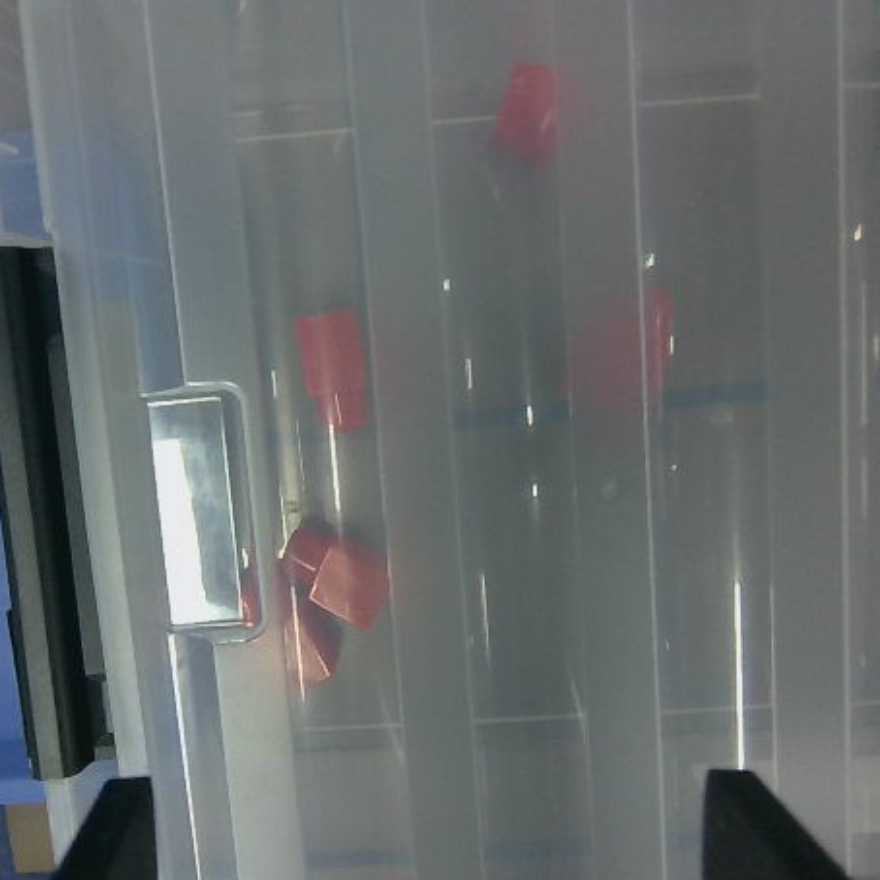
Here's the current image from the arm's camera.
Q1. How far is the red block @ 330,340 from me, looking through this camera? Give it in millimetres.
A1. 443 millimetres

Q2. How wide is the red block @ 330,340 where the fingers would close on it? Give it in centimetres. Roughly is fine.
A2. 3 centimetres

